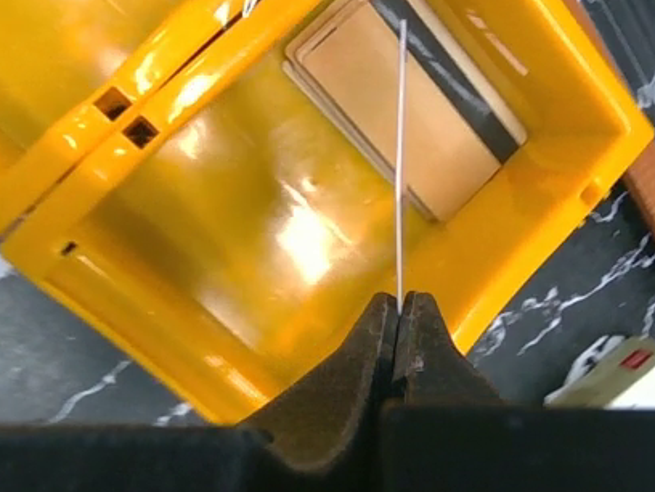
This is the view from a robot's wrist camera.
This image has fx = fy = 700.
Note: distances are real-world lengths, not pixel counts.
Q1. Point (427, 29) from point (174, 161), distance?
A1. 10.9 cm.

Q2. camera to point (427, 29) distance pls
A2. 27.1 cm.

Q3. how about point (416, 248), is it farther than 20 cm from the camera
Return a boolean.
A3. True

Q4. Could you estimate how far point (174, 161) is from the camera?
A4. 26.4 cm.

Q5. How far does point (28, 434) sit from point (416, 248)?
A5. 25.7 cm.

